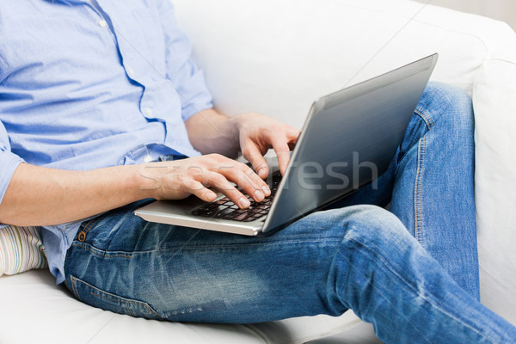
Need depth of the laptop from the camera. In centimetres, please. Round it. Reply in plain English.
112 cm.

